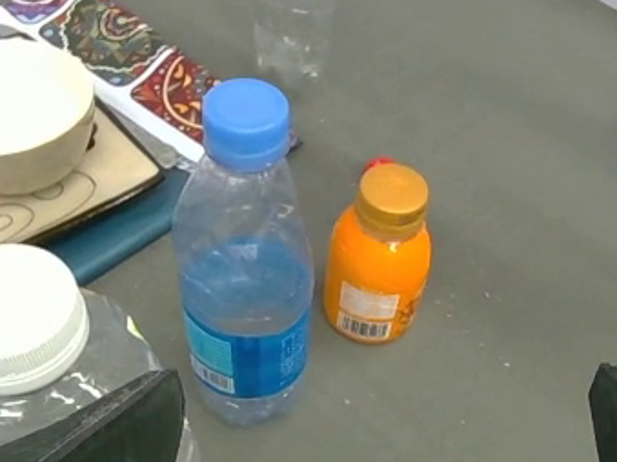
For the bottle at (237,230) versus the white cap at (2,311), the item nearer the tool tip is the white cap.
Relative to my fingers, the blue cap at (246,110) is on my left.
Along the camera's viewing axis, the blue cap at (246,110) is 26.1 cm out.
